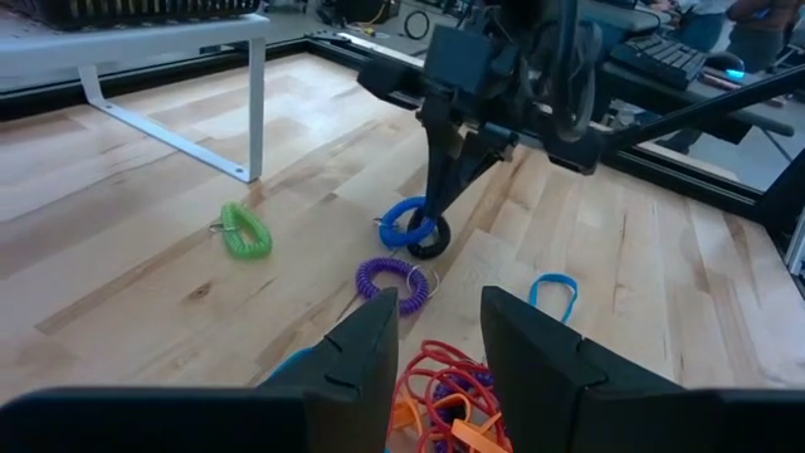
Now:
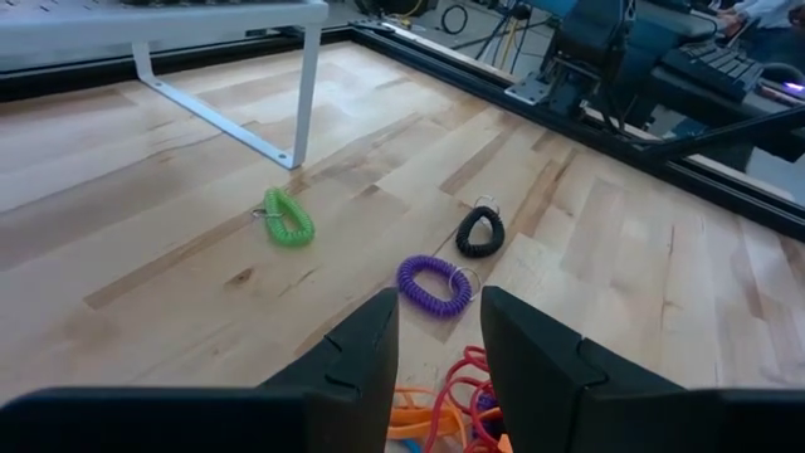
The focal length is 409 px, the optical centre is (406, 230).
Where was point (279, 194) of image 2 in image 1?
[236, 208]
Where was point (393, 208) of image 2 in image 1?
[351, 213]
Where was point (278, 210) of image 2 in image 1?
[235, 224]
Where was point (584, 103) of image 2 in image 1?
[536, 100]
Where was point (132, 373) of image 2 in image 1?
hidden
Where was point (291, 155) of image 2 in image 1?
[247, 169]
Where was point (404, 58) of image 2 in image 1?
[361, 67]
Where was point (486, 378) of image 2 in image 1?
[440, 368]
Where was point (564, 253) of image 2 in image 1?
[520, 245]
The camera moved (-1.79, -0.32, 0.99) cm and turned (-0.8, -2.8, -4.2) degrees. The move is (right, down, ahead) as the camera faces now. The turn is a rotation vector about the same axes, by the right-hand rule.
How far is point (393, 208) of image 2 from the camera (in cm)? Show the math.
Match in image 1: (351, 213)
Lens distortion: small
Corrected for the turn = (351, 213) rotated by (0.8, 2.8, 4.2) degrees = (373, 204)
Parallax in x = 373 - 393 = -20 px
Pixels from centre = 373 - 406 = -33 px
Depth = (focal length * move right - pixels from centre * move ahead) / parallax = (409 * (-1.79) - (-33) * 0.99) / (-20) = (-732.11 - (-32.67)) / (-20) = -699.44 / (-20) = 35.0 cm
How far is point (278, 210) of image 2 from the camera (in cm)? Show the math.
Match in image 1: (235, 224)
Lens distortion: small
Corrected for the turn = (235, 224) rotated by (0.8, 2.8, 4.2) degrees = (259, 207)
Parallax in x = 259 - 278 = -19 px
Pixels from centre = 259 - 406 = -147 px
Depth = (focal length * move right - pixels from centre * move ahead) / parallax = (409 * (-1.79) - (-147) * 0.99) / (-19) = (-732.11 - (-145.53)) / (-19) = -586.58 / (-19) = 30.9 cm
